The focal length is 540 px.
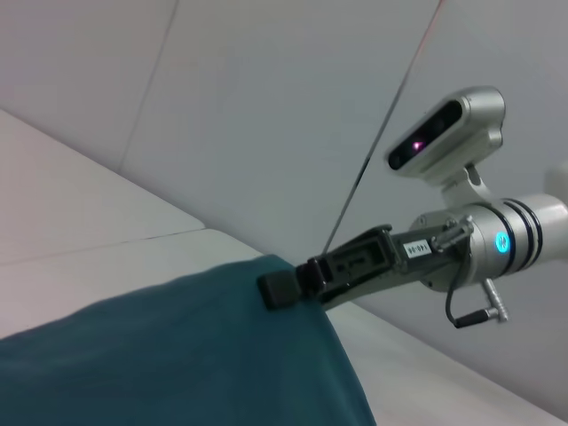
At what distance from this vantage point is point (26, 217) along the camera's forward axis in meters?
0.607

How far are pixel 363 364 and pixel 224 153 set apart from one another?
41.1 centimetres

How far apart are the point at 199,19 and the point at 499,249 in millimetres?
630

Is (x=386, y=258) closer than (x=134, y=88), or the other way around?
(x=386, y=258)

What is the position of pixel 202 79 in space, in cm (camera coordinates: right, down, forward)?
(-12.1, -22.1, 87.1)

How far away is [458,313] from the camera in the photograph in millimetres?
775

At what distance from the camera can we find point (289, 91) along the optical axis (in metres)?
0.824

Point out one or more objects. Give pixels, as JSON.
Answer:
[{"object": "shirt", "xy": [177, 355]}]

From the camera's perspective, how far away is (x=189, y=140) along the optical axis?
889mm

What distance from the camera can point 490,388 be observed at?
720 mm

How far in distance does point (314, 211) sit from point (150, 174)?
0.294 meters

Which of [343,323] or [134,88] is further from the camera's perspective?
[134,88]

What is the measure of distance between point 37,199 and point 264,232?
1.100 ft

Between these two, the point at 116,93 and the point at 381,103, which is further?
the point at 116,93

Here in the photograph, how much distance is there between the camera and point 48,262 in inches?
20.88

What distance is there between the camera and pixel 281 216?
2.783ft

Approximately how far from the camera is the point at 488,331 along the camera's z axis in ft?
2.507

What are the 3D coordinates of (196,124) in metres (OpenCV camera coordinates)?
(-0.133, -0.151, 0.882)
